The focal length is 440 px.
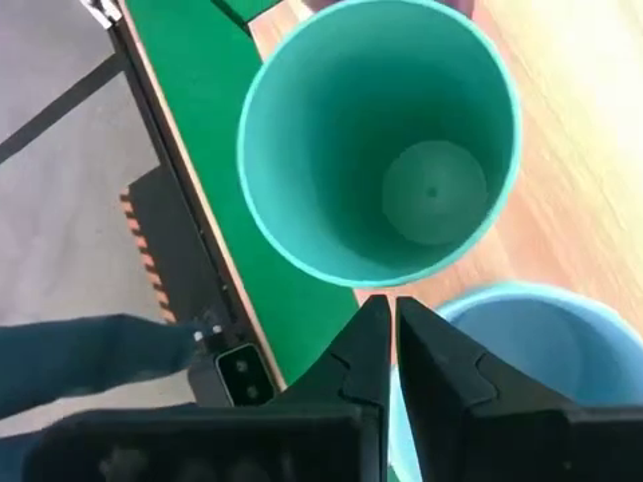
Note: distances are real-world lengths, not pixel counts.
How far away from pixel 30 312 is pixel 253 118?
1925mm

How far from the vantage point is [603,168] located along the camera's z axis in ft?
0.644

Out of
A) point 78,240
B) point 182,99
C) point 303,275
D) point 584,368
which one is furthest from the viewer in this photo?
point 78,240

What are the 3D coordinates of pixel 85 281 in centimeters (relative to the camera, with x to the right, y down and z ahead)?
(-81.9, 14.2, 159.2)

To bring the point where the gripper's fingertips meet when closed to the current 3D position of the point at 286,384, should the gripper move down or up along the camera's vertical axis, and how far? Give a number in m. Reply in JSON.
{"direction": "down", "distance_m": 0.082}

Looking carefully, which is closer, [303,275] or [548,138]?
[548,138]

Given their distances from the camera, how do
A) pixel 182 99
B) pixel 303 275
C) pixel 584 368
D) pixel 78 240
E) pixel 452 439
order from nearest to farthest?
pixel 452 439 → pixel 584 368 → pixel 303 275 → pixel 182 99 → pixel 78 240

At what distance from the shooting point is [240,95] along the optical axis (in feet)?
1.081

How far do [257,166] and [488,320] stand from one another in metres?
0.145

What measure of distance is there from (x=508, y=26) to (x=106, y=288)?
1.594 m

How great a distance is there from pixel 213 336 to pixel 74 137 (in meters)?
1.601

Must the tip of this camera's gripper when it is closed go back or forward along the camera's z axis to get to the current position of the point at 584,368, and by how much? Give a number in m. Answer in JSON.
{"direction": "forward", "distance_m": 0.083}

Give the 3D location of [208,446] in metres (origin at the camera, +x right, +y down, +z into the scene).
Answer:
(-0.009, 0.017, 0.036)

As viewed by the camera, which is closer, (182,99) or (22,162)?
(182,99)

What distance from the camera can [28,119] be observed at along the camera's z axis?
1.714 meters

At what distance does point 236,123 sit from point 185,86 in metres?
0.058

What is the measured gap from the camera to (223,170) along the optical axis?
0.334m

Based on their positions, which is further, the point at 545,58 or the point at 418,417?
the point at 545,58

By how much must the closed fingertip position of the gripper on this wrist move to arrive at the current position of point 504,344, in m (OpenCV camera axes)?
(0.070, 0.033, 0.101)

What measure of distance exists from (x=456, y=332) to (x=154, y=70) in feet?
1.182

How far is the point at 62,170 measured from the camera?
5.392 feet

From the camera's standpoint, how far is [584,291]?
0.652 feet

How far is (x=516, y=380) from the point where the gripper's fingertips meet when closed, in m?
0.046

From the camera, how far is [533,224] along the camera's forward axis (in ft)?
0.683

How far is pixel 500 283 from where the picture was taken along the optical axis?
213 mm

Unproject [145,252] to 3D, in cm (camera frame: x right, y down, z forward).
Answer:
(-56.7, 3.7, 146.8)

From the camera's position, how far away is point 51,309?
5.439 ft
